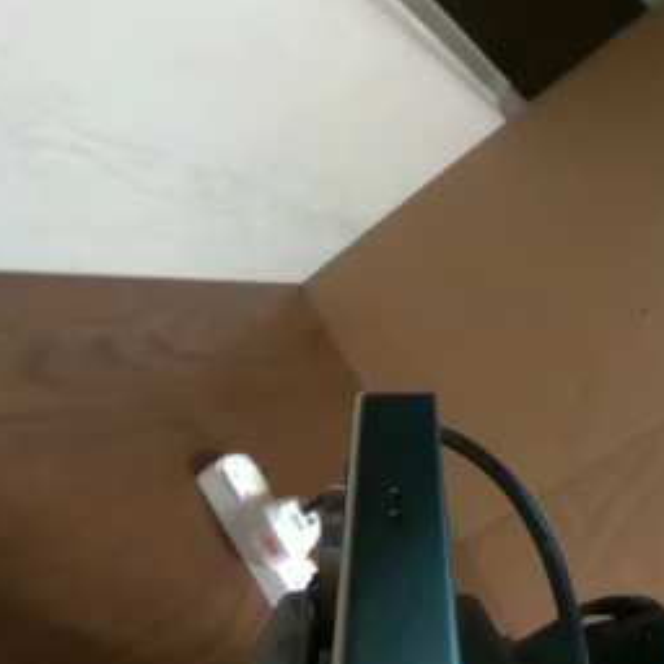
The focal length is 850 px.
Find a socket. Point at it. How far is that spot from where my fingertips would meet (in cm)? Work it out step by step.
Where the fingertips would meet: at (400, 640), depth ≈ 9.5 cm
Socket: at (252, 512), depth ≈ 71.3 cm
Forward = object depth - fingertip depth = 71.3 - 9.5 = 61.8 cm
Right of the fingertips ≈ -13.1 cm
Down from the fingertips ≈ 11.0 cm
Straight-line distance = √(forward² + right² + down²) = √(61.8² + (-13.1)² + 11.0²) = 64.1 cm
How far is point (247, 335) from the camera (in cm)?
96.9
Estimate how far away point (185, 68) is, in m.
0.580
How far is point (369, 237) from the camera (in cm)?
114.4
